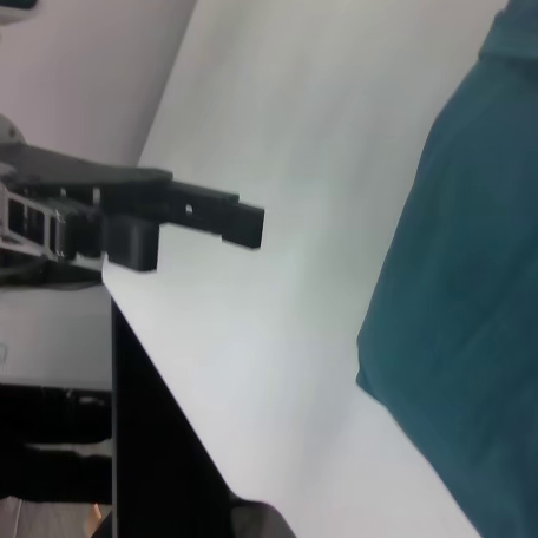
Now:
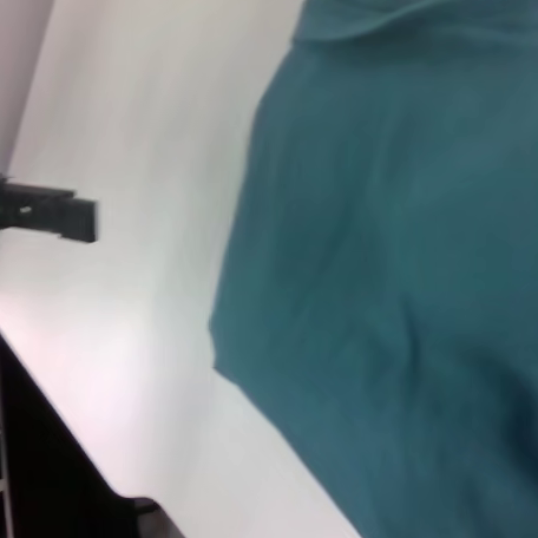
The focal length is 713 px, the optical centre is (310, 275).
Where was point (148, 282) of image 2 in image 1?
[285, 285]
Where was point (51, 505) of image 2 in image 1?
[154, 487]
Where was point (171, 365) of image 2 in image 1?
[304, 373]
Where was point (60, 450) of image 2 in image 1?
[167, 433]
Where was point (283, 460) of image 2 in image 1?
[426, 494]
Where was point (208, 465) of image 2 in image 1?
[337, 483]
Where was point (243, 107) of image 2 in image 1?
[408, 119]
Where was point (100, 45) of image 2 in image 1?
[255, 41]
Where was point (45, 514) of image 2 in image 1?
[148, 496]
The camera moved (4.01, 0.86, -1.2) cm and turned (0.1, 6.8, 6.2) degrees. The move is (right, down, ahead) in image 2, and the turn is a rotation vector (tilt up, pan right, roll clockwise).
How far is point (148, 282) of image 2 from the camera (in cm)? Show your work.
In image 1: (285, 285)
Lens distortion: small
Corrected for the turn = (285, 285) rotated by (-0.1, -6.8, -6.2) degrees = (201, 294)
Parallax in x = 201 - 148 = 53 px
Pixels from centre = 201 - 310 = -109 px
Depth = (focal length * move right - pixels from centre * move ahead) / parallax = (713 * 4.01 - (-109) * (-1.2)) / 53 = (2859.13 - 130.8) / 53 = 2728.33 / 53 = 51.5 cm
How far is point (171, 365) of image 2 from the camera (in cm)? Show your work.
In image 1: (304, 373)
Lens distortion: small
Corrected for the turn = (304, 373) rotated by (-0.1, -6.8, -6.2) degrees = (230, 380)
Parallax in x = 230 - 171 = 59 px
Pixels from centre = 230 - 310 = -80 px
Depth = (focal length * move right - pixels from centre * move ahead) / parallax = (713 * 4.01 - (-80) * (-1.2)) / 59 = (2859.13 - 96) / 59 = 2763.13 / 59 = 46.8 cm
